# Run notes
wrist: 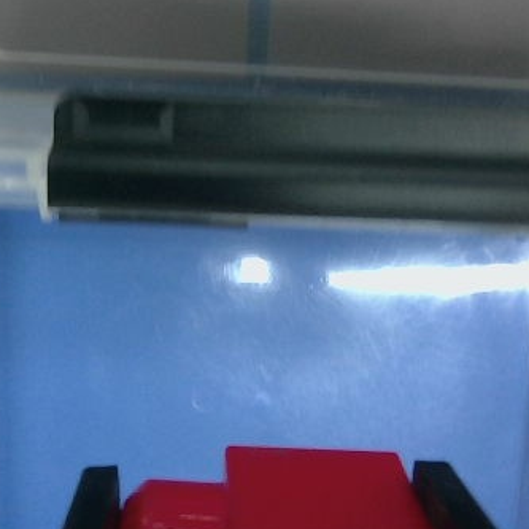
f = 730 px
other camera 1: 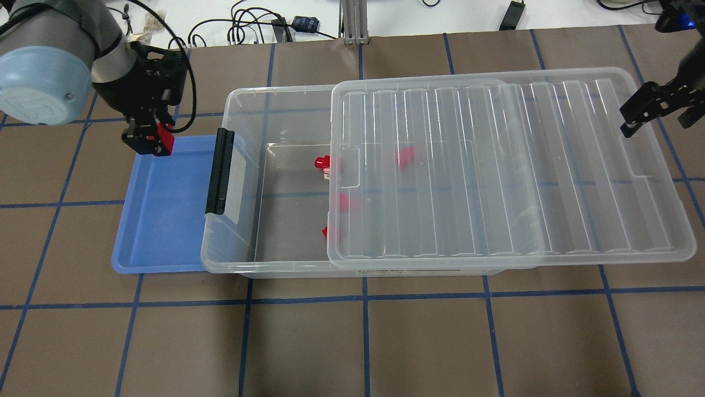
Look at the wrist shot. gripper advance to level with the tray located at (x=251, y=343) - 21.8 centimetres
